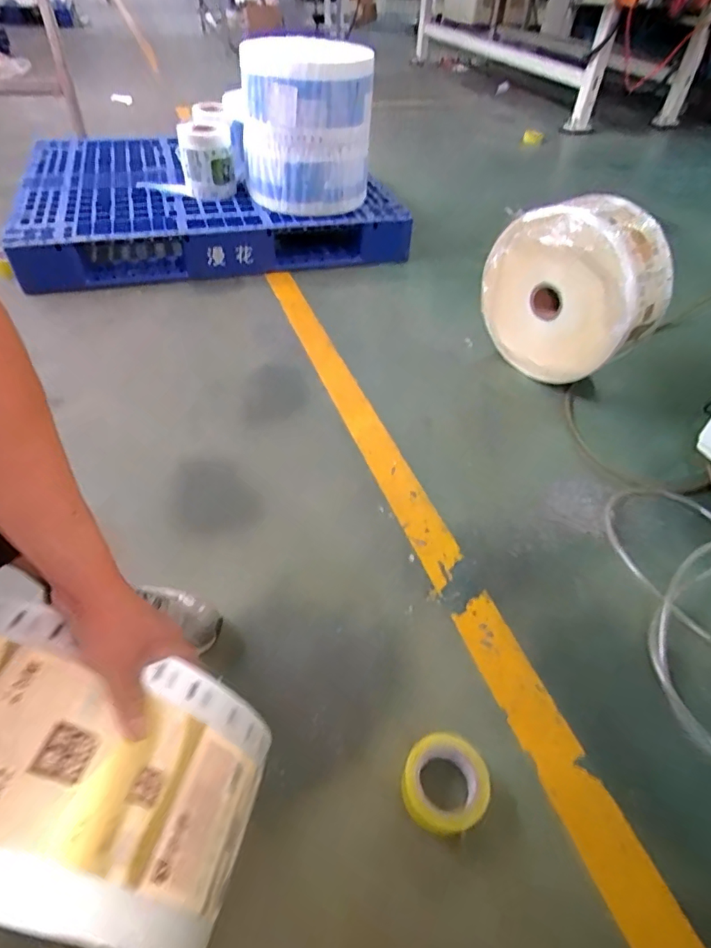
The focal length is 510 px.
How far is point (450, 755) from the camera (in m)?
0.666
